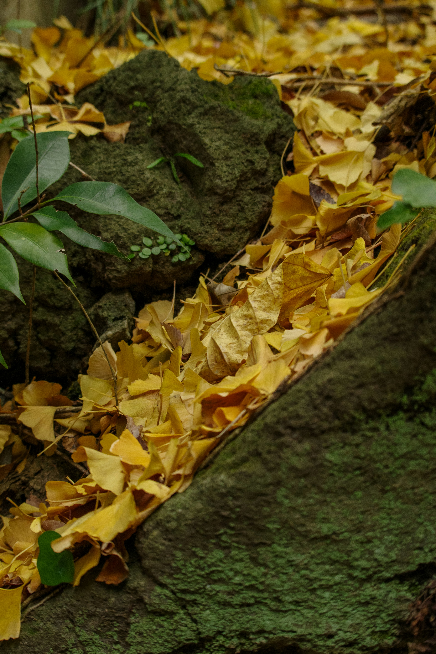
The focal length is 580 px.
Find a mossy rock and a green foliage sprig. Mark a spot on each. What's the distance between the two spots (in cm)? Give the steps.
Mossy rock: at (195, 131), depth ~ 76.2 cm
Green foliage sprig: at (172, 163), depth ~ 78.9 cm
Difference in the image plane ~ 4.7 cm
Depth difference = 78.9 - 76.2 = 2.7 cm
Total distance = sqrt(difference in the image plane**2 + depth difference**2) = sqrt(4.7**2 + 2.7**2) = 5.4 cm
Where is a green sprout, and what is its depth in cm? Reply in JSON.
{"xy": [163, 248], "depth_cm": 74.0}
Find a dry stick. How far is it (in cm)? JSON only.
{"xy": [96, 334], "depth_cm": 61.5}
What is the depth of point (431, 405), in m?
0.488
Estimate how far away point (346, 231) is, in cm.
68.8
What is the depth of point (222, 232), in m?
0.759
